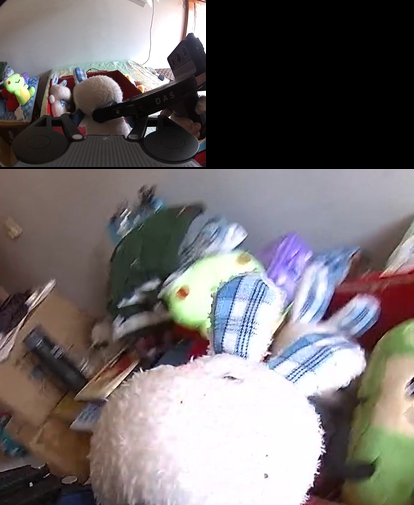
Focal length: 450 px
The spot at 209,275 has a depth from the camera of 23.9 inches.
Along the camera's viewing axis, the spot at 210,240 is 32.3 inches out.
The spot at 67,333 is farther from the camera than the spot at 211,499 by 44.6 inches.
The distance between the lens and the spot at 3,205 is 60.7 inches.
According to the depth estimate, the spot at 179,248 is 30.4 inches from the camera.
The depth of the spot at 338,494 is 10.0 inches.
